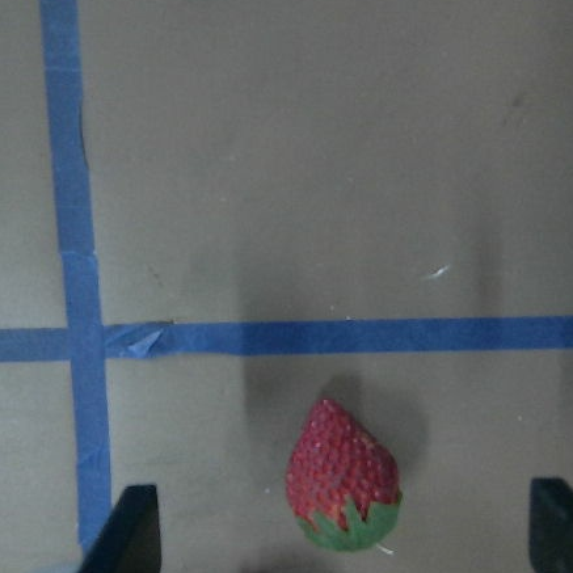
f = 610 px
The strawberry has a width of 33 millimeters.
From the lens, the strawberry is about 158 millimeters away.
